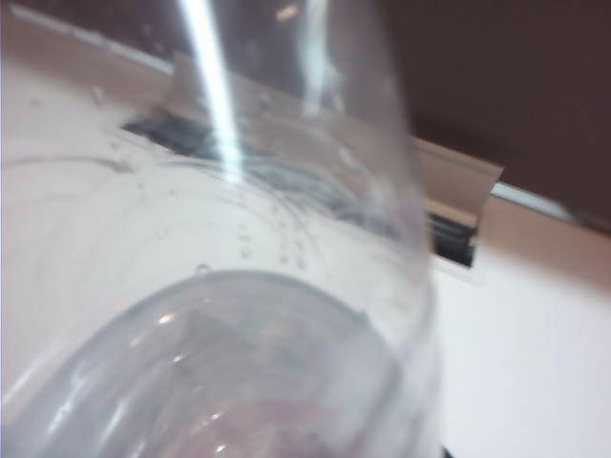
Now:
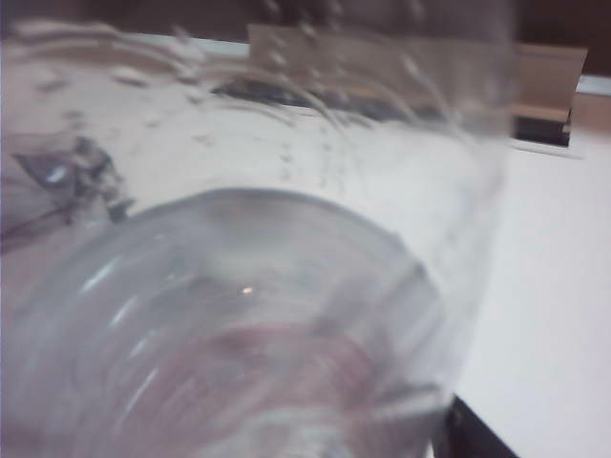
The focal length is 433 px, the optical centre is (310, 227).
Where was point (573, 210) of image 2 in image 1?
[465, 357]
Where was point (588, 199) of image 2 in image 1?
[480, 344]
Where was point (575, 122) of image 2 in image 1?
[482, 235]
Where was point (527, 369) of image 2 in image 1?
out of view
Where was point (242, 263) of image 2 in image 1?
[134, 351]
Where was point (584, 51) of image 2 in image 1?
[500, 168]
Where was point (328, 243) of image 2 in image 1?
[232, 330]
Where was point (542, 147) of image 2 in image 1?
[449, 265]
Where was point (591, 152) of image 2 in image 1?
[491, 277]
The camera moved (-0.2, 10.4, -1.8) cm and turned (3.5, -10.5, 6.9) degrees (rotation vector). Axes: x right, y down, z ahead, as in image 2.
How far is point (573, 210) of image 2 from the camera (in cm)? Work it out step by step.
Same point in image 1: (465, 357)
Lens distortion: small
Without the rotation = (465, 357) rotated by (-3.5, 10.5, -6.9) degrees = (585, 373)
Parallax in y = 373 - 210 = 163 px
Pixels from centre = 373 - 227 = 146 px
Depth = (focal length * move down - pixels from centre * move ahead) / parallax = (433 * 10.4 - 146 * (-1.8)) / 163 = (4503.2 - (-262.8)) / 163 = 4766 / 163 = 29.2 cm
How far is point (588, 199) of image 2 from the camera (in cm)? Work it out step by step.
Same point in image 1: (480, 344)
Lens distortion: small
Without the rotation = (480, 344) rotated by (-3.5, 10.5, -6.9) degrees = (601, 357)
Parallax in y = 357 - 199 = 158 px
Pixels from centre = 357 - 227 = 130 px
Depth = (focal length * move down - pixels from centre * move ahead) / parallax = (433 * 10.4 - 130 * (-1.8)) / 158 = (4503.2 - (-234)) / 158 = 4737.2 / 158 = 30.0 cm
